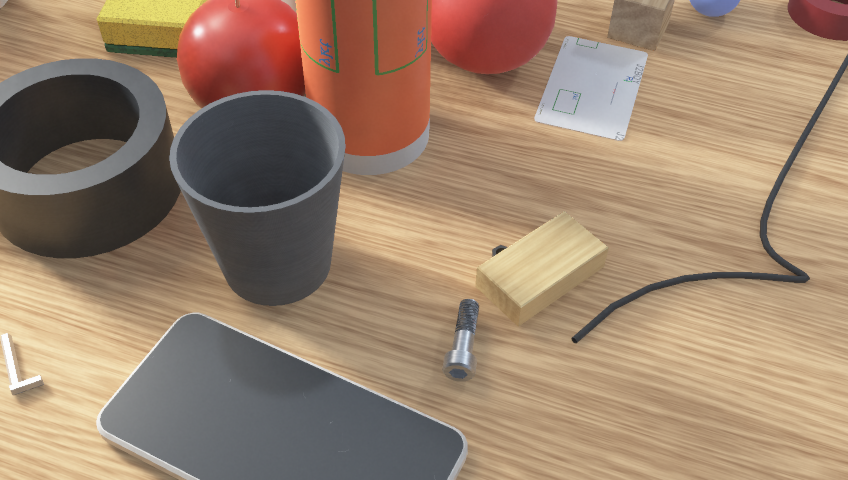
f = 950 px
how far the card at x=592, y=88 from the phone at x=266, y=416
(Unit: m) Just the number. 0.291
Give the depth of the surface at x=261, y=421 relative to the camera. (Unit: m) Just the number. 0.424
Tell me the distance from the camera to the card at x=592, y=88. (Unit: m) Just the number. 0.583
Depth check: which is nearer the camera, the surface at x=486, y=22 or the hex key at x=14, y=368? hex key at x=14, y=368
Tell me if the surface at x=180, y=62 is farther away than the phone at x=266, y=416. yes
How far away from the viewer does the surface at x=528, y=169 sit in m? Just the number. 0.539
What depth does the camera see the surface at x=564, y=359 at in m? Just the number. 0.456
What's the depth to the surface at x=793, y=108 in m? Just the number. 0.575
